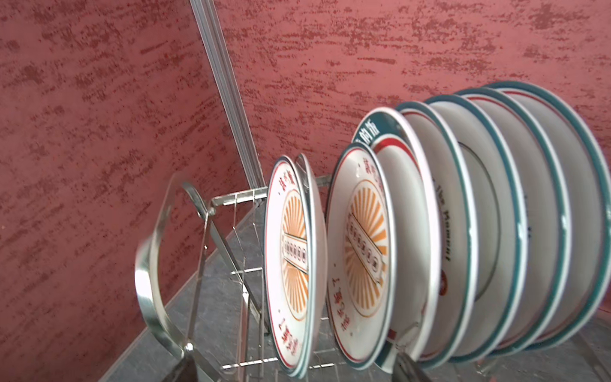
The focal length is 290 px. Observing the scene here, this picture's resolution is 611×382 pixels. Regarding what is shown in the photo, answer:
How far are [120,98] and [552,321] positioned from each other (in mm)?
625

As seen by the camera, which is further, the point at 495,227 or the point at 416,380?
the point at 495,227

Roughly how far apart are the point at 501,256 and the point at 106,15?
605 mm

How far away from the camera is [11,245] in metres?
0.414

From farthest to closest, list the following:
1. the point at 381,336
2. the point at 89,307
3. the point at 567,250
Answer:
the point at 89,307
the point at 381,336
the point at 567,250

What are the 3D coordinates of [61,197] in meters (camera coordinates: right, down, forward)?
(-0.407, 0.010, 0.459)

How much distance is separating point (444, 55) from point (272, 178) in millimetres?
310

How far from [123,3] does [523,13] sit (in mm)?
579

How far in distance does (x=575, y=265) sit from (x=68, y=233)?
64.4 cm

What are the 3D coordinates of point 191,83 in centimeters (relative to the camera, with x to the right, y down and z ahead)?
(-24.9, -21.6, 62.8)

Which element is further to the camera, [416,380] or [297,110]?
[297,110]

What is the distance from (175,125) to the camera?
616 mm

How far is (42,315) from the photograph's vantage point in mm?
469

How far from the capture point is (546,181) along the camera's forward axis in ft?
0.553

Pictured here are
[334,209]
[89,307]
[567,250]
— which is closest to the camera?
[567,250]

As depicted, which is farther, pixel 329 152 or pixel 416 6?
pixel 329 152

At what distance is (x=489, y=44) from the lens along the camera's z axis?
0.400m

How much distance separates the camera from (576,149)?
17.3 centimetres

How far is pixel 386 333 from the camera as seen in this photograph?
0.186 metres

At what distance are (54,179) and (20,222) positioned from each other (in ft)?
0.248

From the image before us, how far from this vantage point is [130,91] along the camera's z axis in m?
0.521

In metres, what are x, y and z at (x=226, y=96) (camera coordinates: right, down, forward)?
(-0.193, -0.211, 0.702)

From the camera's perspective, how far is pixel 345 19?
1.571 ft
